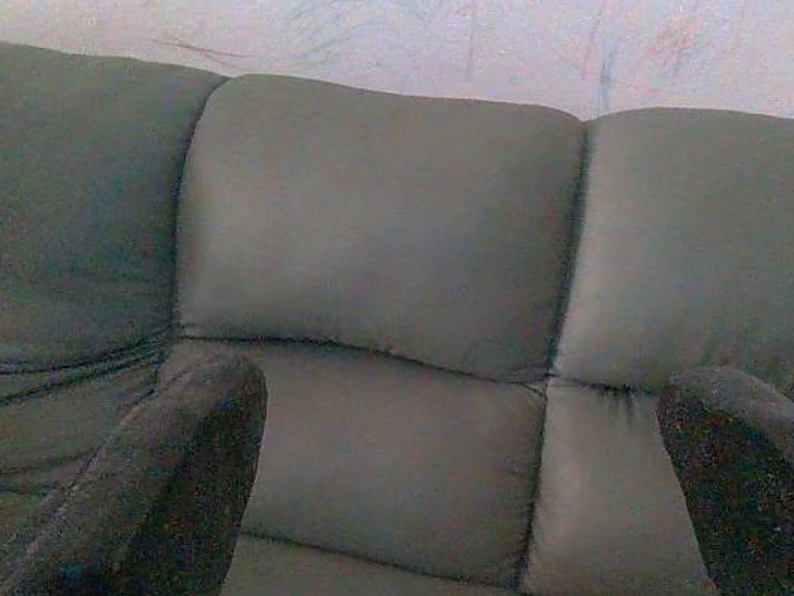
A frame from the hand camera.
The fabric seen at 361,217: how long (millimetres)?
499 millimetres
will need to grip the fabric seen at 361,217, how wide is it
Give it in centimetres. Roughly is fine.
32 centimetres
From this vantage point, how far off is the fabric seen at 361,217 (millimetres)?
723 millimetres
